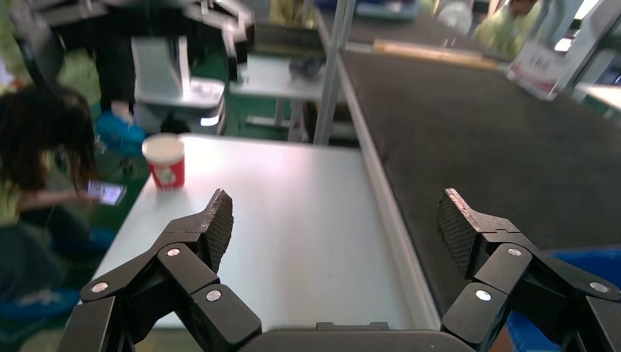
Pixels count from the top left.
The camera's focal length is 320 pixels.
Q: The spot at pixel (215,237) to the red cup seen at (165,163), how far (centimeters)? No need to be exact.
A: 59 cm
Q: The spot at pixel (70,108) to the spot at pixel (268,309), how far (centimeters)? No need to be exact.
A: 81 cm
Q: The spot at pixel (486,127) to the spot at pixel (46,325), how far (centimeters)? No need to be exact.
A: 160 cm
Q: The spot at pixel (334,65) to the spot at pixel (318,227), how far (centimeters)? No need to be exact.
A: 58 cm
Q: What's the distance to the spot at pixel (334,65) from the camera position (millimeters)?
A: 1011 mm
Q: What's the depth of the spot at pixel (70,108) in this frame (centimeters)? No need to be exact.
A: 88 cm
